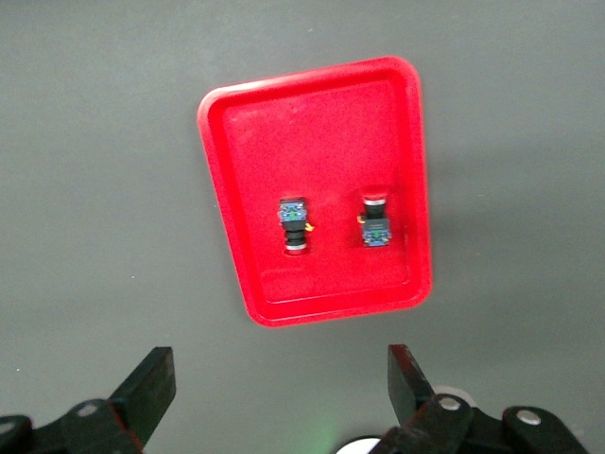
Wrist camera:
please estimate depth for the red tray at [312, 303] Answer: Approximately 552 mm.
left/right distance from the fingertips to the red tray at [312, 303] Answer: 20 mm right.
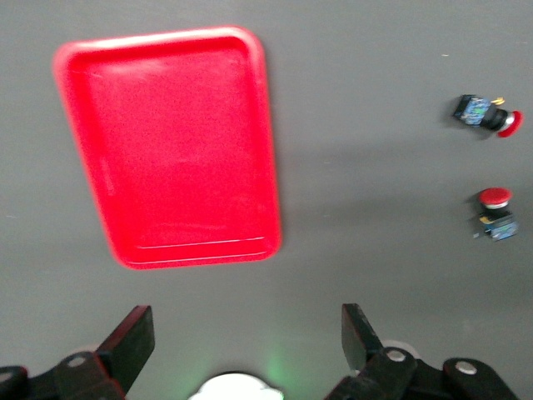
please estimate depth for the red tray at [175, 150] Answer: Approximately 479 mm.
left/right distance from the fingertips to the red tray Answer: 130 mm left.
